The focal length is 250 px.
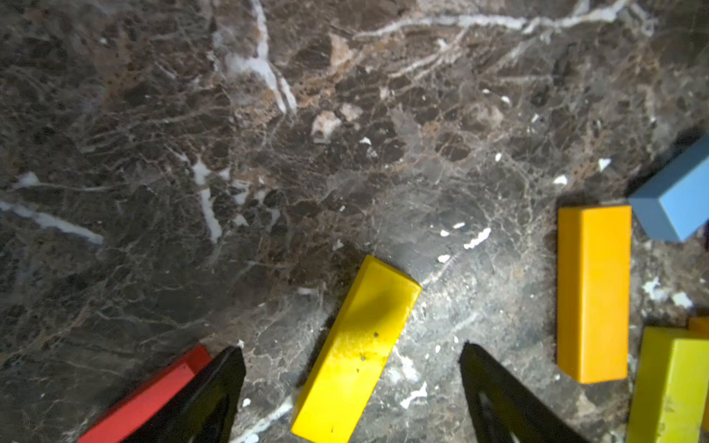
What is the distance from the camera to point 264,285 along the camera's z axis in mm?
128

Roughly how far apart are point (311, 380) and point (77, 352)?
117 mm

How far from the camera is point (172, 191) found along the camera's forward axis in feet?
0.400

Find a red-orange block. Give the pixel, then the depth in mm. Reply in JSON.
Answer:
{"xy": [154, 395], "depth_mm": 113}

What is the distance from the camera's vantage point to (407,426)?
13.9cm

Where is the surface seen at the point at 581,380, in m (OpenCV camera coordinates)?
(0.125, 0.083, 0.134)

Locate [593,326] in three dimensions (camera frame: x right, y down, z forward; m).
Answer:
(0.131, 0.056, 0.132)

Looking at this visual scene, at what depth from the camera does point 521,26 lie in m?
0.132

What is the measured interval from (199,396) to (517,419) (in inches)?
3.38

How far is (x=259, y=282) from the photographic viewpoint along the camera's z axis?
0.128m

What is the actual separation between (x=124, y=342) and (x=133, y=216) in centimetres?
6.0

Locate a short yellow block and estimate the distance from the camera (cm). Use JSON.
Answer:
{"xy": [357, 353], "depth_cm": 11.7}

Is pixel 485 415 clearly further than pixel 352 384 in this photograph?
No

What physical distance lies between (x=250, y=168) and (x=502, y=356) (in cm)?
16.9

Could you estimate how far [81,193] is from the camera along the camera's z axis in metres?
0.118

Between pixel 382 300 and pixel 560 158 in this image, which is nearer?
pixel 382 300

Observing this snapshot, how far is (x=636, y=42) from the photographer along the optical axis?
138 mm

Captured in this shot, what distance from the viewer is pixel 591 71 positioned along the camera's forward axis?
0.449 ft
